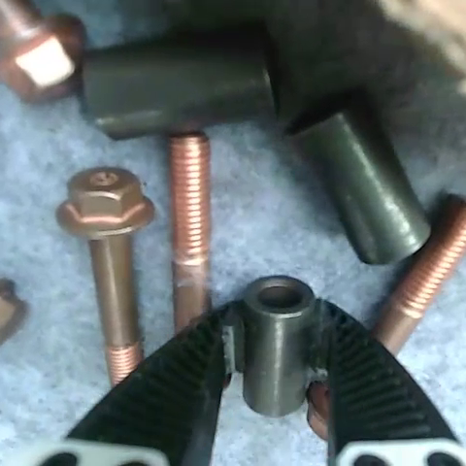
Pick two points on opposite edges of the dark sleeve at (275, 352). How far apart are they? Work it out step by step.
Real size ≈ 3.7 cm
Opposite edges: (275, 276), (275, 416)
Apparent size = 416 − 276 = 140 px
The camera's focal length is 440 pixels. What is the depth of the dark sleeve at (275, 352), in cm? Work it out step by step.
Depth = focal length × real size / apparent size = 440 × 3.7 / 140 = 11.6 cm
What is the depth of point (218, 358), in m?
0.103
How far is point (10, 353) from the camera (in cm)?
13.3
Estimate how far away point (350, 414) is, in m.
0.085
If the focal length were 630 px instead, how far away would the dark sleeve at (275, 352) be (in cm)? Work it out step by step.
Depth = focal length × real size / apparent size = 630 × 3.7 / 140 = 16.6 cm
